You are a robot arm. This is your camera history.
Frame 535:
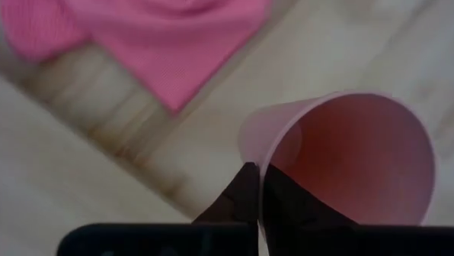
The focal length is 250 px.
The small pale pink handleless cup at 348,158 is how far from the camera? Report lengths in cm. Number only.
14.4
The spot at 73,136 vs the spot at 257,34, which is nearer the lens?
spot at 73,136
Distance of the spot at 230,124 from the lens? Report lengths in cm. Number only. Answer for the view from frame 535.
25.3
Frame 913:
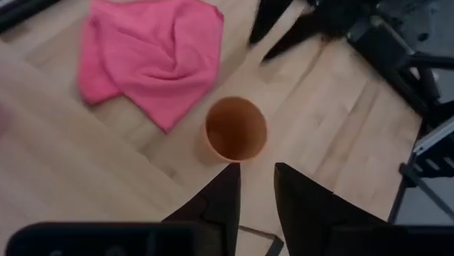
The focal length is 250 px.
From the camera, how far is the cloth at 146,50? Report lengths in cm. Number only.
41.0
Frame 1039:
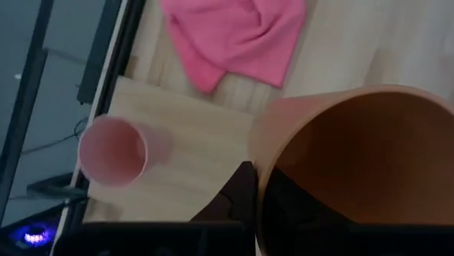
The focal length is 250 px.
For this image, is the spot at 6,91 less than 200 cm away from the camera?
yes
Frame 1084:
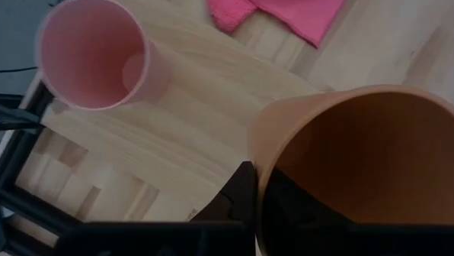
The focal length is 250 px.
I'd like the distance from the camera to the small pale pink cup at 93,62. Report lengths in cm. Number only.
22.9
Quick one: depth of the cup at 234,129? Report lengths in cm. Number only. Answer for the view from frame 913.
40.1
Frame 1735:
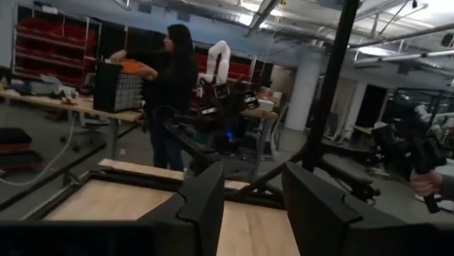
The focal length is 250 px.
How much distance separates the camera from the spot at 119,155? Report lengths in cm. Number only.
316.0
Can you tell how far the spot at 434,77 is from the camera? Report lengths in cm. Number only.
480.2
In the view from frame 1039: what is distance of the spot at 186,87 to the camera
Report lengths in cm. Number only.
41.6
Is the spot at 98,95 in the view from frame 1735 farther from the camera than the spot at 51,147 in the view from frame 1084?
yes
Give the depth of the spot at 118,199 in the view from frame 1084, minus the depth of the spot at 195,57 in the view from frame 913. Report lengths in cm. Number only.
-9.0
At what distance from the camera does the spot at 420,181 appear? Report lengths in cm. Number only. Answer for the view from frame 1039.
10.9
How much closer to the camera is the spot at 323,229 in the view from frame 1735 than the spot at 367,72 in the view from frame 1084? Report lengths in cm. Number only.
25.1
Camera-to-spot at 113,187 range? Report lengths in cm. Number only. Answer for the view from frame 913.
31.6
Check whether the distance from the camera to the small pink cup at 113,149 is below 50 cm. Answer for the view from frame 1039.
yes
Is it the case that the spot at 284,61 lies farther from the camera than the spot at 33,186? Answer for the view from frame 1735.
yes
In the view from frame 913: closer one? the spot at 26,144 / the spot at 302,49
spot at 26,144
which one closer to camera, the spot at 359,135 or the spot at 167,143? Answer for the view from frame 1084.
spot at 359,135
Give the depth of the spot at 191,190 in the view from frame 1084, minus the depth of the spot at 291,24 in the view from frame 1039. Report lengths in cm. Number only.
-8.9
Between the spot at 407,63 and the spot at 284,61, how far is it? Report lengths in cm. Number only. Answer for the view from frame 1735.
247.3
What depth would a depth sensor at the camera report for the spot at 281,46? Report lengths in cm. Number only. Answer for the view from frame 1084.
32.4
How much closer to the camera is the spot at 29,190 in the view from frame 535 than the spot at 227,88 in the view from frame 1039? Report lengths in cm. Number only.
23.5
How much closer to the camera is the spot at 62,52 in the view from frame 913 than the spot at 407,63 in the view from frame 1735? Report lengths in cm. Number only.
442.5
